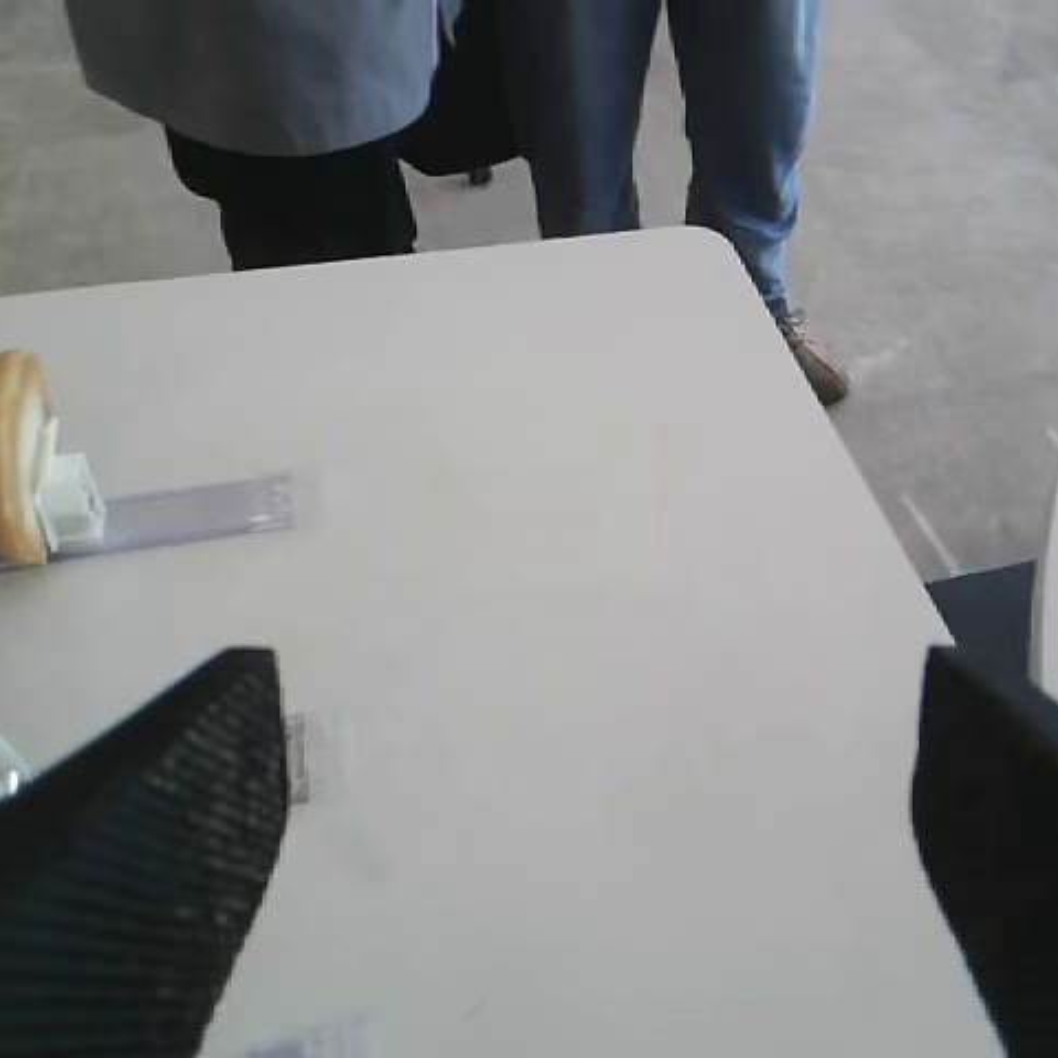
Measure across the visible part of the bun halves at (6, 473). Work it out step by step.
Real size ≈ 9.2 cm
Edges: (6, 351), (6, 560)
Size in the image = 560 - 351 = 209 px
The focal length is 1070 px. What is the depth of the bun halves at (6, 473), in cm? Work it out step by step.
Distance from the camera = focal length × real size / size in the image = 1070 × 9.2 / 209 = 47.1 cm
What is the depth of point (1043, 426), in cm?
198.9
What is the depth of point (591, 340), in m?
0.65
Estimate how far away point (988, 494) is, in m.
1.85
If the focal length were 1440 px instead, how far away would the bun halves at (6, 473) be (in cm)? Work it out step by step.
Distance from the camera = focal length × real size / size in the image = 1440 × 9.2 / 209 = 63.4 cm
